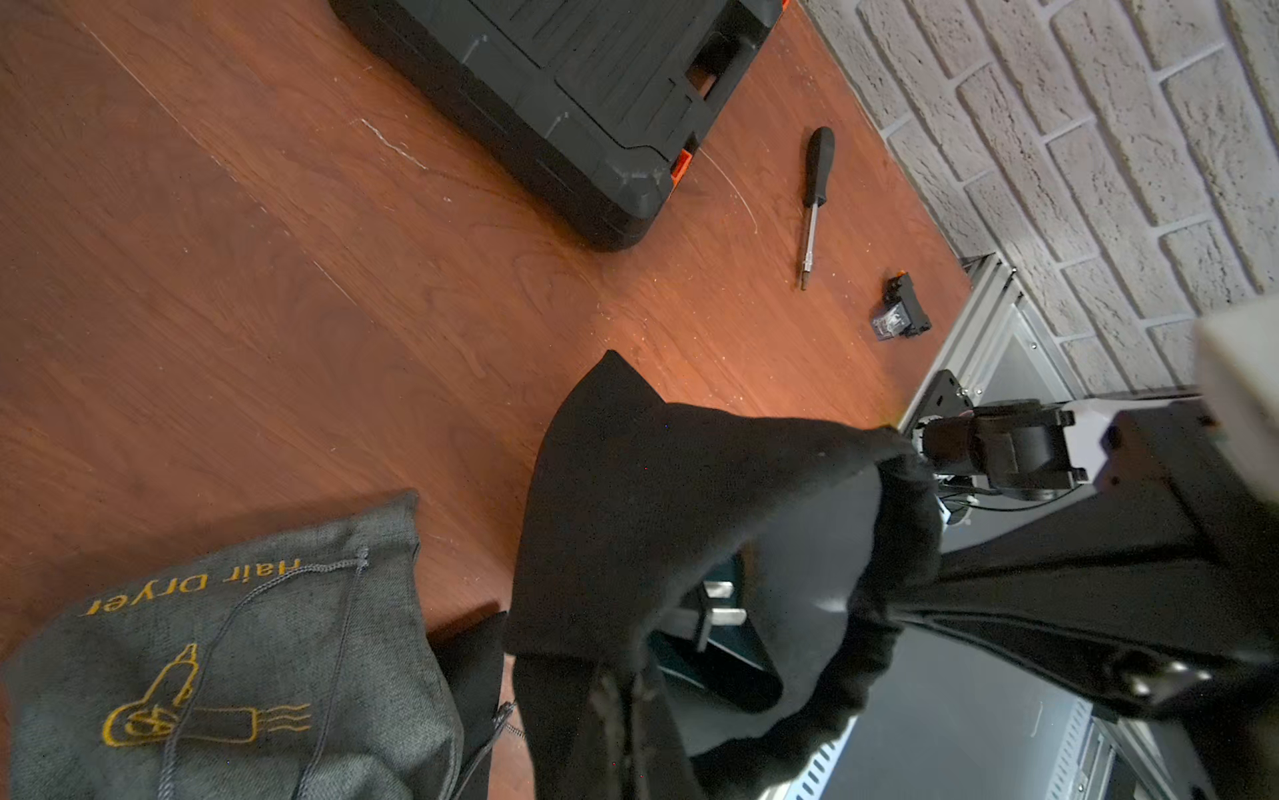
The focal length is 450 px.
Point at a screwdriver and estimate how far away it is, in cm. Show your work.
Position in the image: (823, 137)
Opposite edges: (809, 279), (823, 126)
Span in the image = √((823 - 809)² + (279 - 126)²) = 154 px
True span ≈ 16.2 cm
Depth = focal length × true span / span in the image = 450 × 16.2 / 154 = 47.3 cm
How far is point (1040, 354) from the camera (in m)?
0.651
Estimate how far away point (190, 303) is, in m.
0.287
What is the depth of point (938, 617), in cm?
14.0
